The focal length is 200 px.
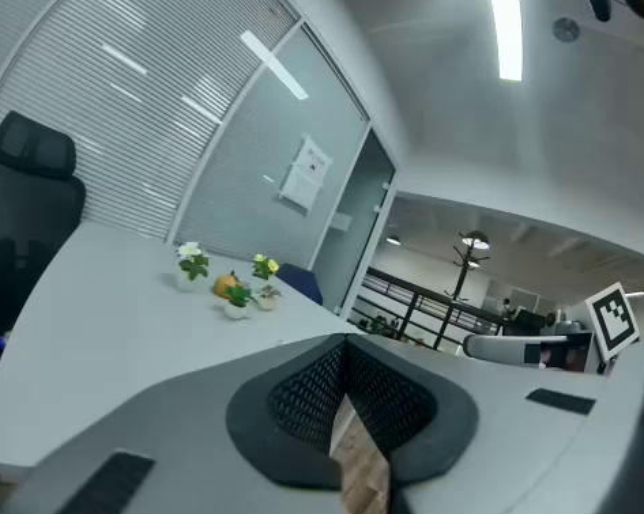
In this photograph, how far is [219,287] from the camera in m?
0.669

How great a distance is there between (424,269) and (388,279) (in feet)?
4.166

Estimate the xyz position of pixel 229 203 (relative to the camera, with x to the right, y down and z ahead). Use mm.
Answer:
(-543, -303, 1131)

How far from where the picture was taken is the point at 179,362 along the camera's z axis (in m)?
0.316

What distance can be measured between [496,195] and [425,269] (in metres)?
1.901

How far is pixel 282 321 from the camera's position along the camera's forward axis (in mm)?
688

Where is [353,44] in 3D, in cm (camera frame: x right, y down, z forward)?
(22.7, -183.0, 122.3)

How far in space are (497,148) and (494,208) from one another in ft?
2.655

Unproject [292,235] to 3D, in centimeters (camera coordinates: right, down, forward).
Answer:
(-23.1, -15.9, 156.7)

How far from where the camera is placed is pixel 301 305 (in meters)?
0.935

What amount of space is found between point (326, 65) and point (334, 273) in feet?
7.274

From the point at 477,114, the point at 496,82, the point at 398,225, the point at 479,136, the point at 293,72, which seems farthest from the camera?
the point at 398,225

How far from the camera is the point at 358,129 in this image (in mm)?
1681

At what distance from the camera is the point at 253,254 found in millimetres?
1375

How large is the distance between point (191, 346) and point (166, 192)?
844 millimetres

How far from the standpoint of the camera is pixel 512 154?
1657 mm

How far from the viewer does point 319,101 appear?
4.195 ft

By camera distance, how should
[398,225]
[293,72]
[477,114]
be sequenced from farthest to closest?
1. [398,225]
2. [477,114]
3. [293,72]

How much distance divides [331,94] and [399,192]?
1624mm

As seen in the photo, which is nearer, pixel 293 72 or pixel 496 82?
pixel 293 72

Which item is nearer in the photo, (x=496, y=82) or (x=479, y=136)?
(x=496, y=82)

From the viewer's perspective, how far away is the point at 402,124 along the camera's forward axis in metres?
2.164
